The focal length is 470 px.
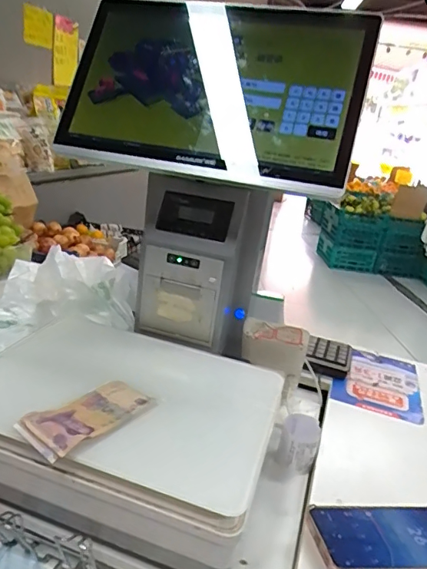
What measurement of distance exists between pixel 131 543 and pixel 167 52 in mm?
552

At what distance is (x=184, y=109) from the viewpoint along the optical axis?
59.7 centimetres

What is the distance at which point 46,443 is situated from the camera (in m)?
0.419

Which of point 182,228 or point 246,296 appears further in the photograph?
point 246,296

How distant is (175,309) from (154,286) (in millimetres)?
45

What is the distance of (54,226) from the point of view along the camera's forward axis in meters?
2.315

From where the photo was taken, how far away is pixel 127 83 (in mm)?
593

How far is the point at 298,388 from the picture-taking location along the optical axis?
29.30 inches

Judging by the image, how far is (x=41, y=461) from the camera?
435 mm

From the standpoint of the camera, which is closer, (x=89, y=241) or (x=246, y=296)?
(x=246, y=296)

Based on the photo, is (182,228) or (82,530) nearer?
(82,530)

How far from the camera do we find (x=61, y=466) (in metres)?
0.428

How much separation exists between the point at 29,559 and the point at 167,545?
0.163m

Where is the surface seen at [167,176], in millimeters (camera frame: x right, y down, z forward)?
(-61, -142, 612)

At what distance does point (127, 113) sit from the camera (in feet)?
2.063

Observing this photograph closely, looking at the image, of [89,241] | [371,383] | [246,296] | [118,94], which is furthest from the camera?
[89,241]

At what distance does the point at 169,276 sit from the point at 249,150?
5.393 feet

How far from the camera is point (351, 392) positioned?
0.747m

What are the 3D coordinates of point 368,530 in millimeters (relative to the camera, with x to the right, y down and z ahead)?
(154, 246, 475)

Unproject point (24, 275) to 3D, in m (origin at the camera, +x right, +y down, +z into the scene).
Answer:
(-0.386, -0.020, 0.935)

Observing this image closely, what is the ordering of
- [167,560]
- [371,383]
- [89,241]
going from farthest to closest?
[89,241] → [371,383] → [167,560]

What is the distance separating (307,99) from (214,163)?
0.132 meters

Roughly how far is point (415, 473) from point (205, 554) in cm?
35.1
